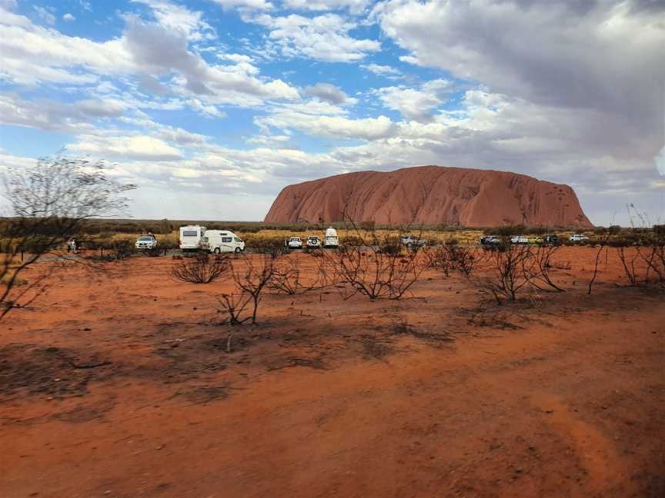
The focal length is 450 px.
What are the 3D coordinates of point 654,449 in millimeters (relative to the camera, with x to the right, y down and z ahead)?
(2741, 1713, 3855)

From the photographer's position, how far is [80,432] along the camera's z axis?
426cm

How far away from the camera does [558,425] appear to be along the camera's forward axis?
4320 mm

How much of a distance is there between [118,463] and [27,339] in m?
5.30

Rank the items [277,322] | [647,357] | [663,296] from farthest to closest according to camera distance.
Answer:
[663,296], [277,322], [647,357]

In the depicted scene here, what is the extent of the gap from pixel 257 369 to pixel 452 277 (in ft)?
38.1

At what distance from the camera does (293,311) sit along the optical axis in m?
10.1

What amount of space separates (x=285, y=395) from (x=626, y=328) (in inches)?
258

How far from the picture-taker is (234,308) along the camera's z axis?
335 inches

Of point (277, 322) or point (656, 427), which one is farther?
point (277, 322)

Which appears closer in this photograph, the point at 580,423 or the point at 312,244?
the point at 580,423

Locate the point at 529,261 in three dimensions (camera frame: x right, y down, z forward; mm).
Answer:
(9142, 590, 21062)

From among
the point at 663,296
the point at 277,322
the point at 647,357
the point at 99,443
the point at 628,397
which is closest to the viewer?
the point at 99,443

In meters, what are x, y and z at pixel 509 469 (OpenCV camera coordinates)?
(1.39, 1.74, 3.57)

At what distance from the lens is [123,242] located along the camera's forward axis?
35.0 meters

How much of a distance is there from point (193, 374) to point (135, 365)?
970mm

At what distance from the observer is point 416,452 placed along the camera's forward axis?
12.6 feet

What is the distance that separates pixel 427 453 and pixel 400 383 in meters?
1.67

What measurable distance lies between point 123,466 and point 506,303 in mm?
9075

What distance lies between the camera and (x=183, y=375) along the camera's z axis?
5852mm

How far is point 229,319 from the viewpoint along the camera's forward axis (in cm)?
866

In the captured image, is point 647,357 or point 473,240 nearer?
point 647,357

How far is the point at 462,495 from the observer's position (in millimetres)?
3258
